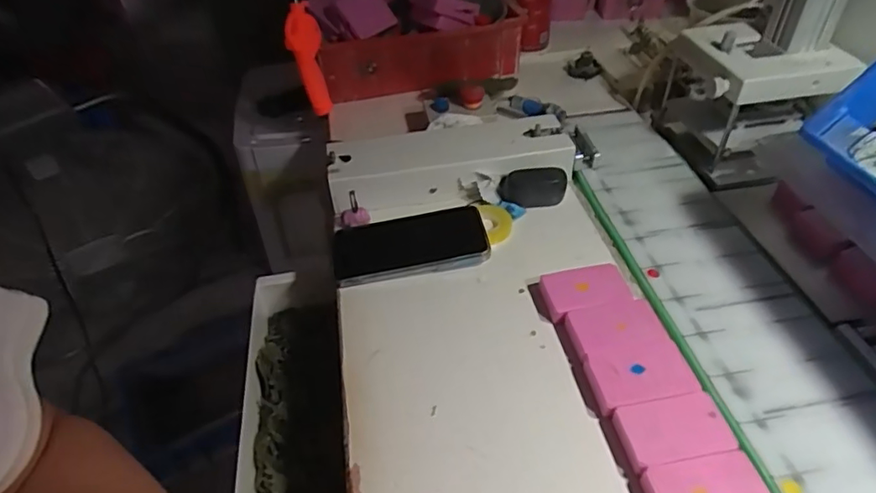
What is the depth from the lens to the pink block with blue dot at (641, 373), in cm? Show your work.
Edge pixels: (589, 387), (686, 360)
Physical size across the view: about 7.3 cm
Apparent size = sqrt((686 - 589)^2 + (387 - 360)^2) = 101 px
Focal length: about 550 px
Distance from the camera = focal length * physical size / apparent size = 550 * 7.3 / 101 = 39.8 cm
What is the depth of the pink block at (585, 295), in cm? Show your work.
Edge pixels: (543, 301), (623, 277)
Physical size across the view: about 7.0 cm
Apparent size = sqrt((623 - 543)^2 + (301 - 277)^2) = 84 px
Distance from the camera = focal length * physical size / apparent size = 550 * 7.0 / 84 = 45.8 cm
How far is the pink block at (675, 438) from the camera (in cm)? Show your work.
Edge pixels: (620, 443), (723, 418)
Physical size across the view: about 7.2 cm
Apparent size = sqrt((723 - 620)^2 + (443 - 418)^2) = 106 px
Distance from the camera = focal length * physical size / apparent size = 550 * 7.2 / 106 = 37.4 cm
